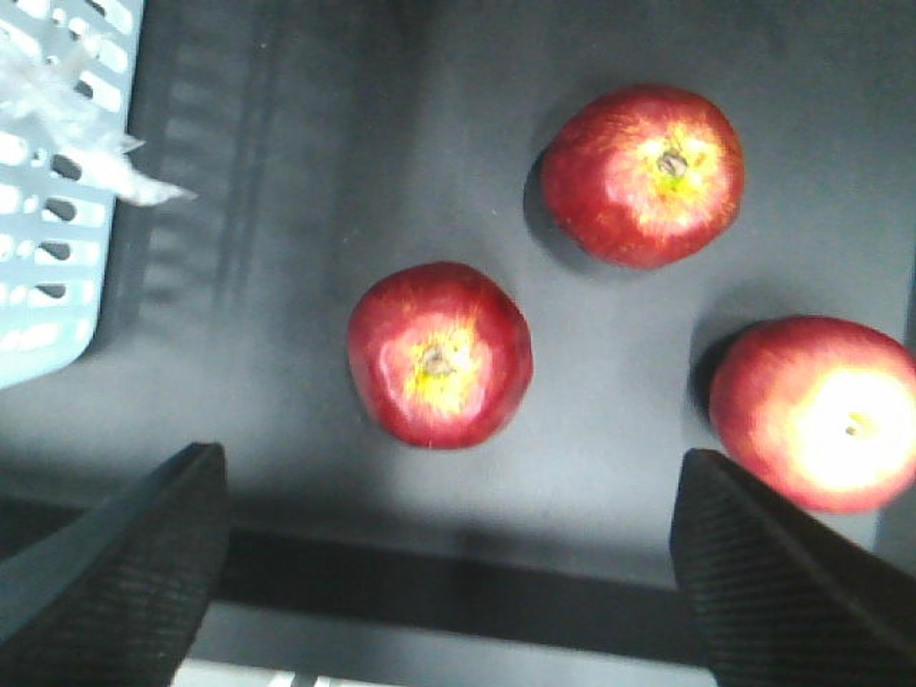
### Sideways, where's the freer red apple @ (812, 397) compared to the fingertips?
Right: 127 mm.

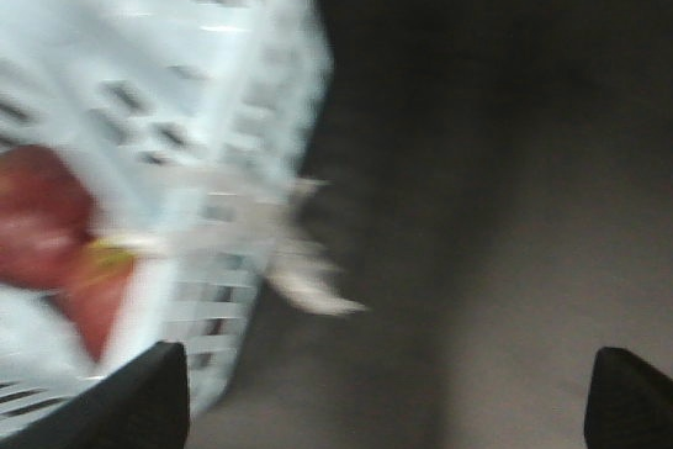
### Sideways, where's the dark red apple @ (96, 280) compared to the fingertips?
Left: 140 mm.

